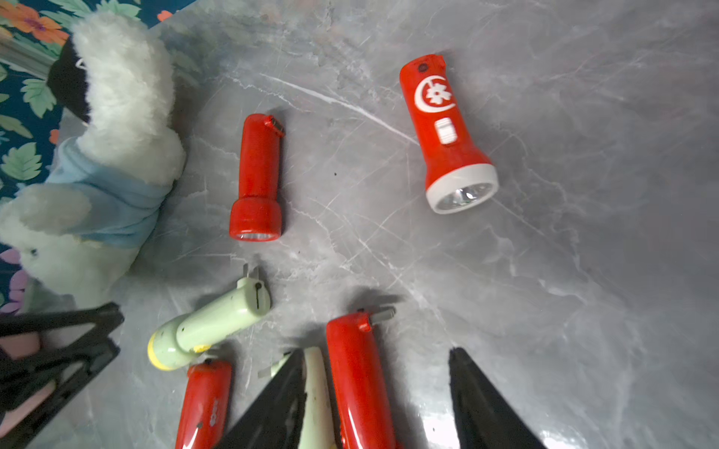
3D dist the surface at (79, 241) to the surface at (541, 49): 47.9 centimeters
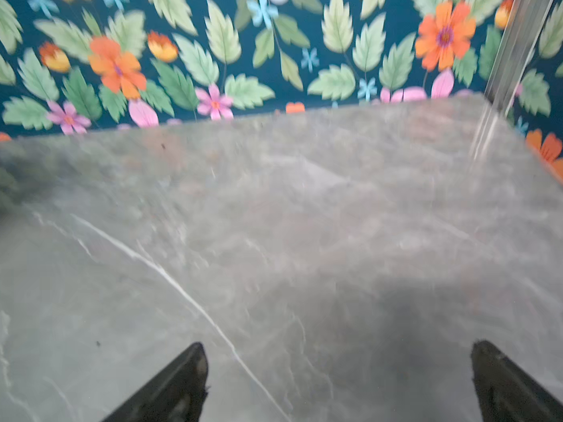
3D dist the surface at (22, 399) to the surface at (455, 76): 57.3 centimeters
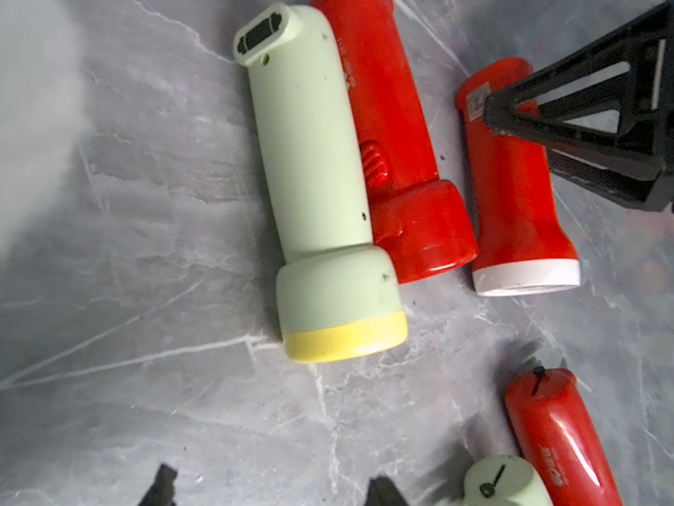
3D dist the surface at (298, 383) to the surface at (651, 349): 34.2 centimeters
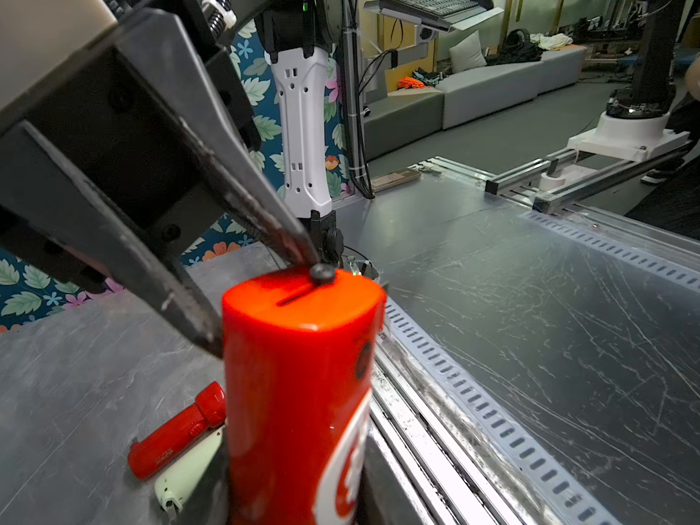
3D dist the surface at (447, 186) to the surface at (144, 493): 76.8 centimeters
